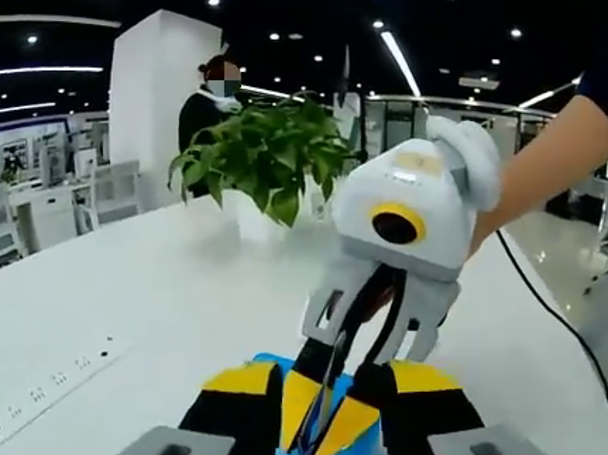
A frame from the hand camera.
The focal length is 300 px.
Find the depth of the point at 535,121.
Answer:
434.7 cm
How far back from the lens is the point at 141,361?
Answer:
29.1 cm
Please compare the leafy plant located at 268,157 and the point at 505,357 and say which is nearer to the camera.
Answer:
the point at 505,357
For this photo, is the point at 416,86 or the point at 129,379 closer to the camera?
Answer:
the point at 129,379
